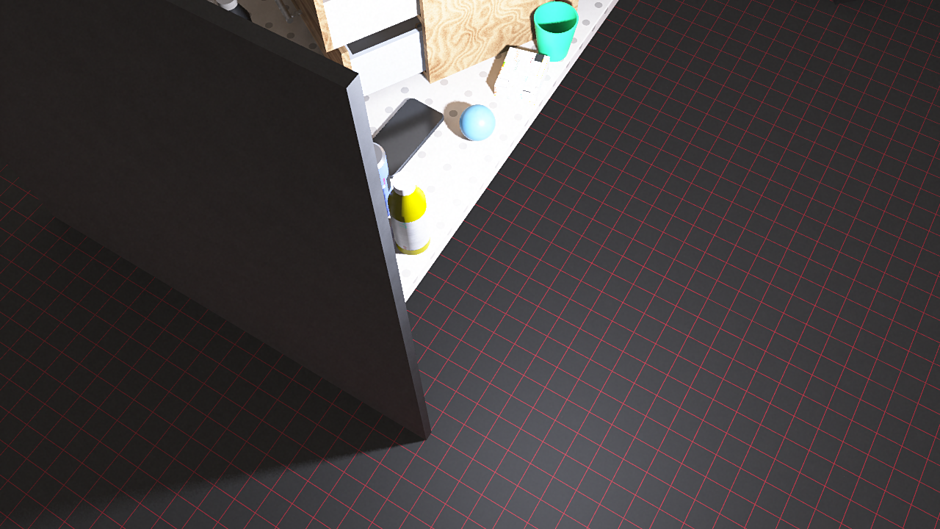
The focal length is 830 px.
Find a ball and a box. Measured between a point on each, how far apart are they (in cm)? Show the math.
Ball: pixel (477, 123), depth ≈ 127.1 cm
Box: pixel (521, 76), depth ≈ 134.1 cm
Difference in the image plane ≈ 11.3 cm
Depth difference = 134.1 − 127.1 = 7.0 cm
Straight-line distance = √(difference in the image plane² + depth difference²) = √(11.3² + 7.0²) = 13.3 cm
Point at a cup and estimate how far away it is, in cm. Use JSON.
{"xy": [555, 23], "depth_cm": 138.2}
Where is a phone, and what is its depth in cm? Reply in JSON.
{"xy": [407, 133], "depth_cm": 131.6}
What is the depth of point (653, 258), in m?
1.93
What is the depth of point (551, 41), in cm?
133.6
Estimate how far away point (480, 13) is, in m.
1.29
